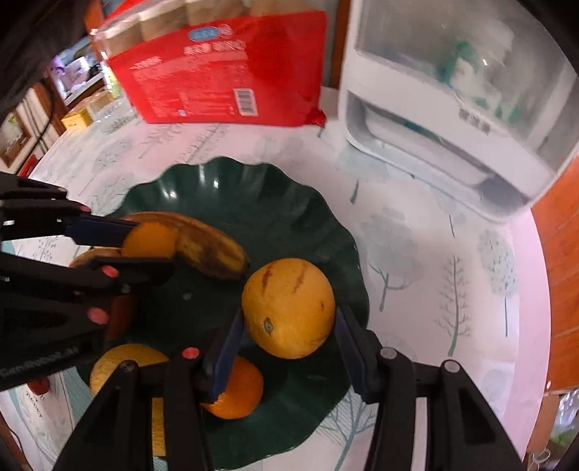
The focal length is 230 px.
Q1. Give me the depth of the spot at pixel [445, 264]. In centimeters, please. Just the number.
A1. 16.7

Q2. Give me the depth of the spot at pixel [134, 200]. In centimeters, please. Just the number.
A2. 17.1

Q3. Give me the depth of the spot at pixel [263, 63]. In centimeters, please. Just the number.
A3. 17.4

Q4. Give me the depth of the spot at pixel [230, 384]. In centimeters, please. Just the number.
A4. 9.4

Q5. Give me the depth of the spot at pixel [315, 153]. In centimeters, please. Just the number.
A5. 23.0

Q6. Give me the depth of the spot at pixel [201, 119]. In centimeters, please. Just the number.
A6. 25.9

